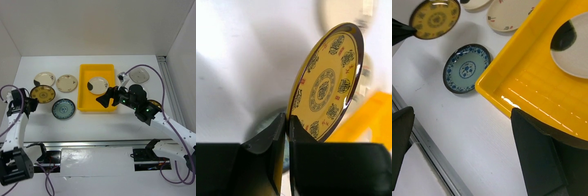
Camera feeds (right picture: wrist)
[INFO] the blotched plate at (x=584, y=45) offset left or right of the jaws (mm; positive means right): 236
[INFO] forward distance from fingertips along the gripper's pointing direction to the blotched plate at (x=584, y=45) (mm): 208
